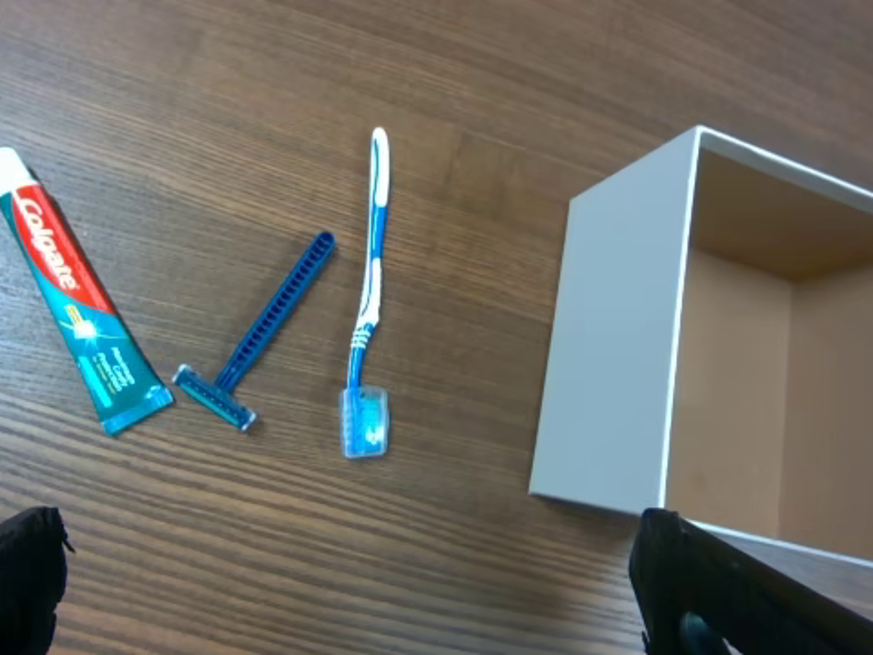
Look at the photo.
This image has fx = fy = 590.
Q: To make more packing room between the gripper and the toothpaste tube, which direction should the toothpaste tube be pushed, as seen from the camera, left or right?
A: Left.
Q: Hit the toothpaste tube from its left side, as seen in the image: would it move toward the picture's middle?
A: Yes.
